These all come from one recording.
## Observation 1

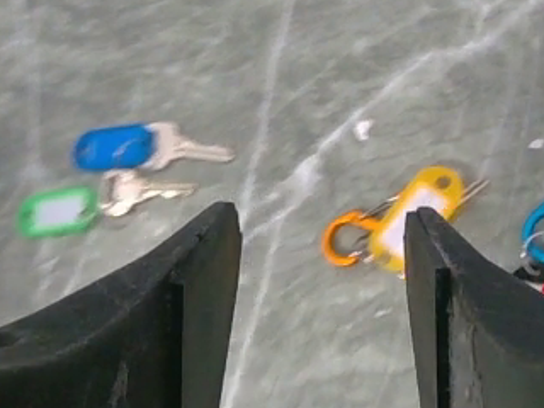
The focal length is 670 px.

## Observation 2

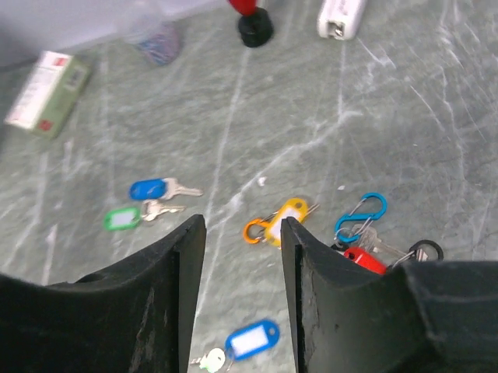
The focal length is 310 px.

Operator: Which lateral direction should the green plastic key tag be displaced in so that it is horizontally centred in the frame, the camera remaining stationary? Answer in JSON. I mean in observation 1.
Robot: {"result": "right"}
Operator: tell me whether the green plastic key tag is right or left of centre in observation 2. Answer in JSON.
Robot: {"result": "left"}
